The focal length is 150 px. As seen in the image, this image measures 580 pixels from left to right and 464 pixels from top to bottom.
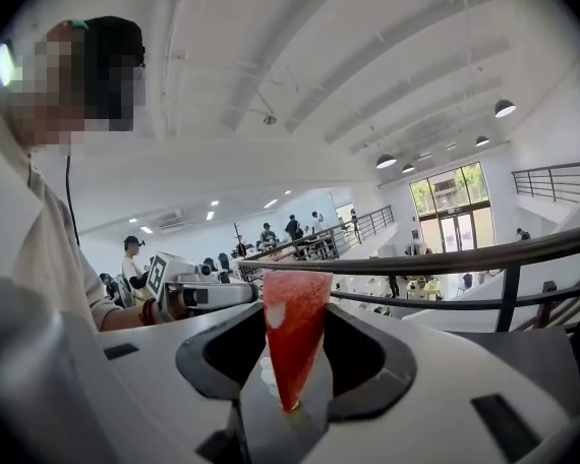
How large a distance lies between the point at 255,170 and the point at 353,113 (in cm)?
308.7

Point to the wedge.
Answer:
[292,328]

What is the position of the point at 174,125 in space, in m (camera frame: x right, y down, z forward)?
(-1.915, -1.776, 1.943)

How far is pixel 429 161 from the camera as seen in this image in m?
4.989

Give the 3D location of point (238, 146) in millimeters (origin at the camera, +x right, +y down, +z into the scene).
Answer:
(-1084, -1817, 2958)

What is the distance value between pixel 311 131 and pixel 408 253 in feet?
23.179

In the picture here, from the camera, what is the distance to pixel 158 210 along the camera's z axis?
6.798 feet

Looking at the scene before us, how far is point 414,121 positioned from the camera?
11.092 feet

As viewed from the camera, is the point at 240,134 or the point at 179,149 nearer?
the point at 179,149

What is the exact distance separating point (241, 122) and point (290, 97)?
1.136 metres

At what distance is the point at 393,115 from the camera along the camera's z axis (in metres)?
3.405

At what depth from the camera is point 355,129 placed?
4082 millimetres

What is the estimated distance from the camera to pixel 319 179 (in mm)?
4307

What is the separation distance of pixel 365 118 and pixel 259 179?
130.67 inches

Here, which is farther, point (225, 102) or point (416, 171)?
point (416, 171)

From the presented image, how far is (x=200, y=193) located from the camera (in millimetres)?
2469

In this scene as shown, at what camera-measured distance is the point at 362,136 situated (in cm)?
452.1
